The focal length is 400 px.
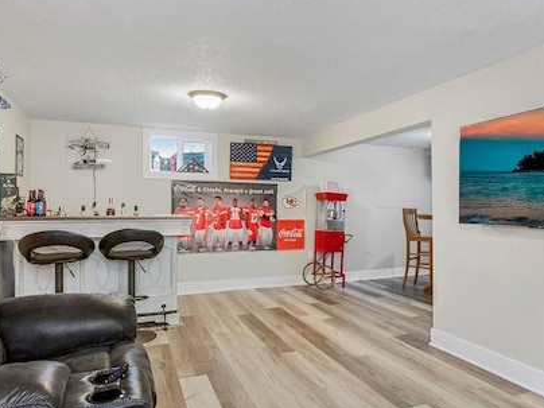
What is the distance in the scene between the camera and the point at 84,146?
5.25m

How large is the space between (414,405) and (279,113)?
3236mm

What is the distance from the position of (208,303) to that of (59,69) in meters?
3.05

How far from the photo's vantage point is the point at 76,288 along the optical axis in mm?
4027

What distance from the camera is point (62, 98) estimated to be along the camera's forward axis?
4105 millimetres

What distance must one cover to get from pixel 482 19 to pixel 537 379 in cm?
230

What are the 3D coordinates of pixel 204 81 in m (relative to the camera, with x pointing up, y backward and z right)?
(1.04, -3.42, -0.57)

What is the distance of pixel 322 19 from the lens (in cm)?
223

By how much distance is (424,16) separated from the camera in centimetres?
217

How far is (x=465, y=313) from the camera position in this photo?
3.13m

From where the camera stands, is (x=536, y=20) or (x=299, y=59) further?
(x=299, y=59)

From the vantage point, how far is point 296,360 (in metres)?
3.15

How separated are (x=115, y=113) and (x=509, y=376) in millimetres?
4614

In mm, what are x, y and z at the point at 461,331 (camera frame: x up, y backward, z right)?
(-1044, -3164, 1551)

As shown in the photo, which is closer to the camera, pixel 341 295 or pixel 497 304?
pixel 497 304

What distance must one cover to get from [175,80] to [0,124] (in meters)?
1.71

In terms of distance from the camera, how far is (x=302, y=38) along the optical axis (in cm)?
250

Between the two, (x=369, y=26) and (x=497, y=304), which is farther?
(x=497, y=304)

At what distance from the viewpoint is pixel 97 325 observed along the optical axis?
2.06 m

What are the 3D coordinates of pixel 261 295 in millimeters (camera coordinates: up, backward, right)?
(-1255, -5478, -125)

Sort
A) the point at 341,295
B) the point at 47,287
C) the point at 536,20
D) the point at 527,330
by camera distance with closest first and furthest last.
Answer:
1. the point at 536,20
2. the point at 527,330
3. the point at 47,287
4. the point at 341,295

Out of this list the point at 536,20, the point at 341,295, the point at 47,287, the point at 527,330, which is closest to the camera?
the point at 536,20

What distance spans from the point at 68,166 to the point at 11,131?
43.6 inches
